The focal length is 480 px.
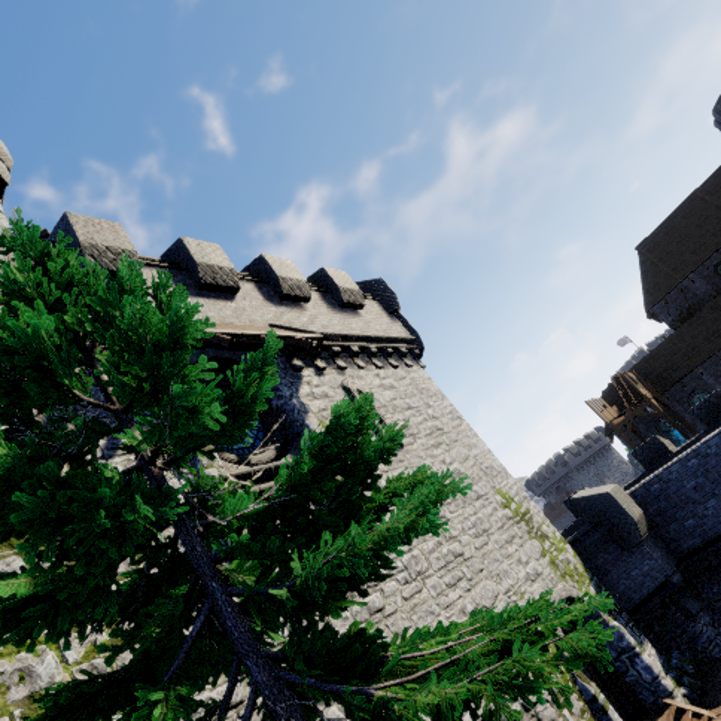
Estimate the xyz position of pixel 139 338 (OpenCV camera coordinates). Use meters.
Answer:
(-1.82, -0.17, 3.88)

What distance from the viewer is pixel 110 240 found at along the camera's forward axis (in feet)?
38.2

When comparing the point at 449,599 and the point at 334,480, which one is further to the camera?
the point at 449,599

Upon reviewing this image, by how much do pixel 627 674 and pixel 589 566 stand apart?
3.20 m

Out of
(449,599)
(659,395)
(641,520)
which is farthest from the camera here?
(659,395)

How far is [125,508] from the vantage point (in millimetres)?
3770

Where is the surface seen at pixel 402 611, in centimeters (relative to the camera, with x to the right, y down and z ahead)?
(87, 524, 973)

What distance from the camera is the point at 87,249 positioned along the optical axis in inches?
433

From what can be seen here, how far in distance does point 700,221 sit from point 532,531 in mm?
38625

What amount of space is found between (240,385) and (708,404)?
71.0 feet

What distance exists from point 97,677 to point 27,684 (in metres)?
2.67

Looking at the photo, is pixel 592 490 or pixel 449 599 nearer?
pixel 449 599

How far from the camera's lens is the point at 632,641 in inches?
527

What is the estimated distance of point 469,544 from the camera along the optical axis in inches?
500

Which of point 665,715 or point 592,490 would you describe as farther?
point 592,490

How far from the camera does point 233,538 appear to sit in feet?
13.7

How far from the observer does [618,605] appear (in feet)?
48.7

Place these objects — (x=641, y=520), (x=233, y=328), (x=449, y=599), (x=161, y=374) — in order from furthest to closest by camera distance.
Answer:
(x=641, y=520) > (x=233, y=328) > (x=449, y=599) > (x=161, y=374)

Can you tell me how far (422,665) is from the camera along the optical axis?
356cm

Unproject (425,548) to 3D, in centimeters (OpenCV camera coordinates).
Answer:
(157, 464, 1153)

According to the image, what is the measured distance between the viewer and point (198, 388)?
14.0ft

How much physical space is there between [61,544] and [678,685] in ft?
54.7

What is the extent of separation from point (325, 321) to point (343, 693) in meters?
13.5
